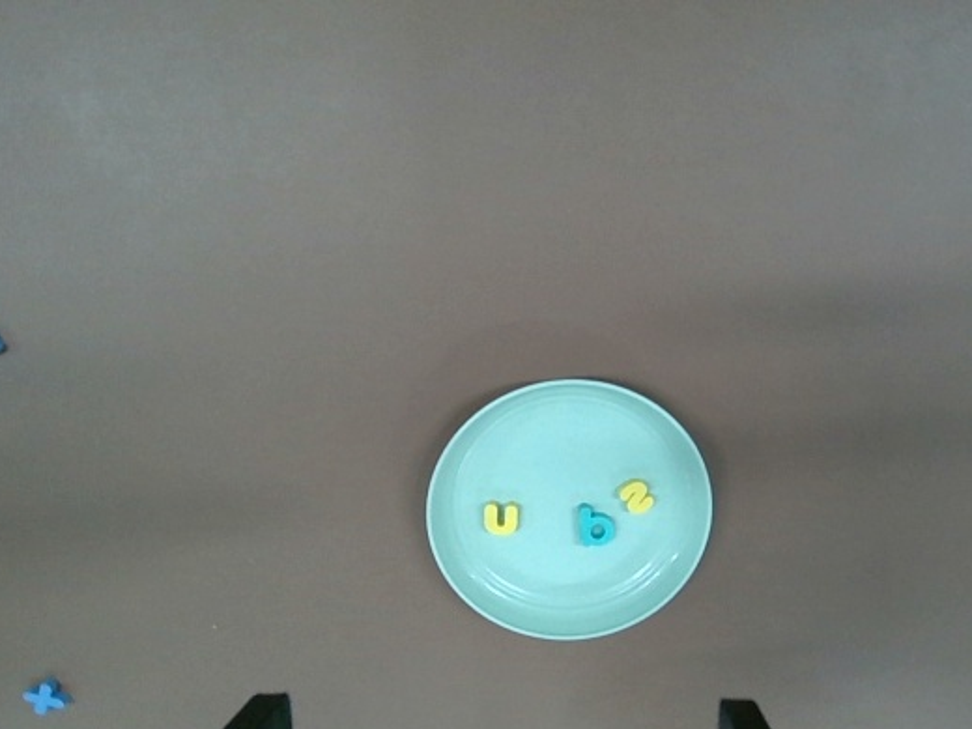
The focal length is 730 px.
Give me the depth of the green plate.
From the viewpoint of this photo, the green plate is 502 mm away.
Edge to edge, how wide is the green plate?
To fit around the green plate, the fingers should spread 198 mm.
